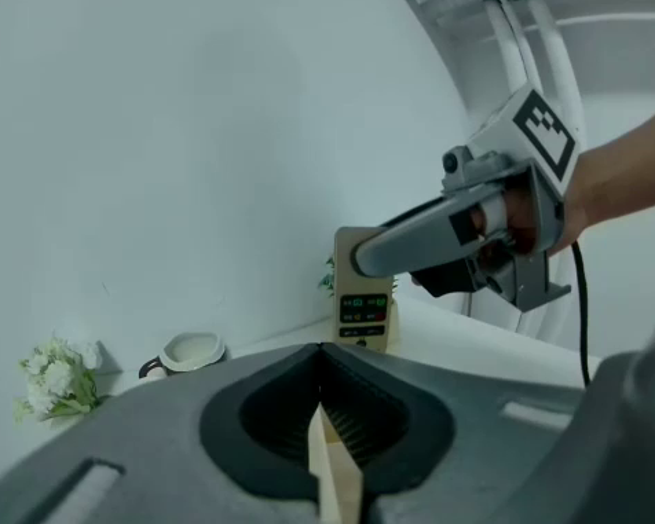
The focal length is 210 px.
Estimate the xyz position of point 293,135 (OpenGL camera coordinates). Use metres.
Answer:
(-0.063, 0.238, -0.347)

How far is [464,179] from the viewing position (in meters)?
0.137

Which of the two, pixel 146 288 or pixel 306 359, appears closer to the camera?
pixel 306 359

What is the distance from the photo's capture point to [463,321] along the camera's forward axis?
0.439m

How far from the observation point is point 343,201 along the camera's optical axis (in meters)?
0.442

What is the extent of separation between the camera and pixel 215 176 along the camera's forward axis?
0.946 ft

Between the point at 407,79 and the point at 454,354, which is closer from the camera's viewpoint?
the point at 454,354

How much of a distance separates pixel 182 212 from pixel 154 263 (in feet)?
0.294

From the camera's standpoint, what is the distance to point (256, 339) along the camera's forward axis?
0.389m

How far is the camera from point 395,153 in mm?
515

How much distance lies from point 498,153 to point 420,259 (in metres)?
0.091

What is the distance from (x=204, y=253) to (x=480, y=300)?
1.232 m

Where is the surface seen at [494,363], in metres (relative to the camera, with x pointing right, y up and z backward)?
(0.292, -0.183, -0.292)

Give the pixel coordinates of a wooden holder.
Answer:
(365, 325)

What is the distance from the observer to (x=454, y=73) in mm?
697

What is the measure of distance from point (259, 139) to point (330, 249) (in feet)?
0.851

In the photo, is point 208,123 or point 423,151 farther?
point 423,151

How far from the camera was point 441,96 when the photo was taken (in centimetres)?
62.8
